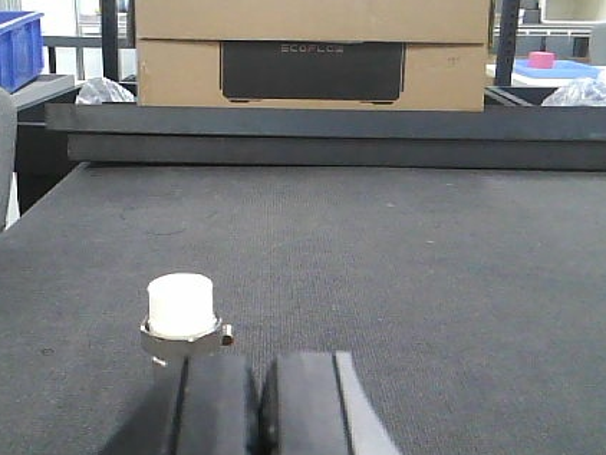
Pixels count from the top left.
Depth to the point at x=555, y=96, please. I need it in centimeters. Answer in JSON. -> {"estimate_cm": 172.2}
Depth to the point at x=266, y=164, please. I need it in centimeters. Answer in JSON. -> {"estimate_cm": 93.0}
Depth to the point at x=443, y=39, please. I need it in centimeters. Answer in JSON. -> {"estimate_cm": 90.7}
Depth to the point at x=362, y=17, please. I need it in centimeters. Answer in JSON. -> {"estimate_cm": 89.2}
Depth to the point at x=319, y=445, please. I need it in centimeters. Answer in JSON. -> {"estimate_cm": 8.4}
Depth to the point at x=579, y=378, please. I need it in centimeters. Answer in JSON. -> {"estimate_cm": 45.5}
